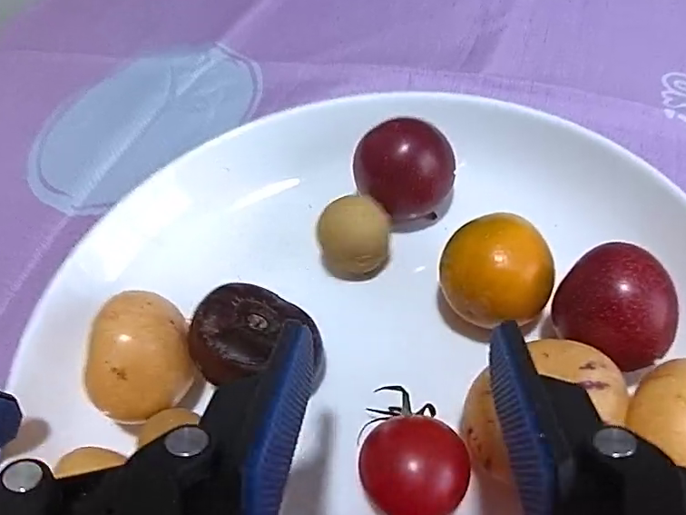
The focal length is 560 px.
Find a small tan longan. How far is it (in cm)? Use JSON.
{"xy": [354, 230], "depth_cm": 20.0}
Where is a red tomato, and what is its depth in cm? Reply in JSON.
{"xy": [415, 468], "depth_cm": 13.3}
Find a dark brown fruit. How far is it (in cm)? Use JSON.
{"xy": [238, 321], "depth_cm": 16.5}
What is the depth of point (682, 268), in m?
0.17
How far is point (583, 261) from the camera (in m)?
0.16
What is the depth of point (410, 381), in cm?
18.1
